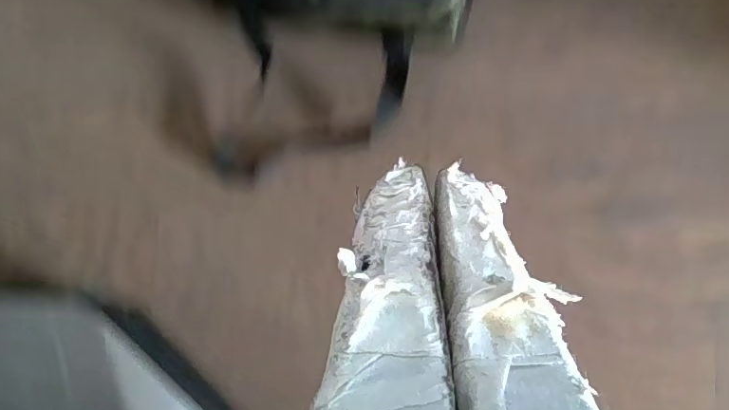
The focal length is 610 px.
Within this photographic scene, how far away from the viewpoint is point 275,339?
66.7 centimetres

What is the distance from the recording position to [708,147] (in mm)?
681

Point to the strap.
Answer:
[388, 86]

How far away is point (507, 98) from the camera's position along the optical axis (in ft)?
2.28

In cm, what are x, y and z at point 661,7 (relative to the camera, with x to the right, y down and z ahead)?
(34.3, -22.9, 70.4)

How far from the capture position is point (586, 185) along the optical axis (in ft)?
2.23

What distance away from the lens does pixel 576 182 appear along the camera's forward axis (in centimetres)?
68.0

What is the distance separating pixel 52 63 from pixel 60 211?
0.17m

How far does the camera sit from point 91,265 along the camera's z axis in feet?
2.25

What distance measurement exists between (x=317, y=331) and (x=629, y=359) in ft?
1.14

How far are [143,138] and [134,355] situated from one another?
347 millimetres

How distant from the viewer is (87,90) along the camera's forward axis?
71.1 centimetres

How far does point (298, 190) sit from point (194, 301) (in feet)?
0.56

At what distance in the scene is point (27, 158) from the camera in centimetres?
70.3

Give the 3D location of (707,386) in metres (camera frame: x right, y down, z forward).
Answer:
(0.377, 0.201, 0.653)
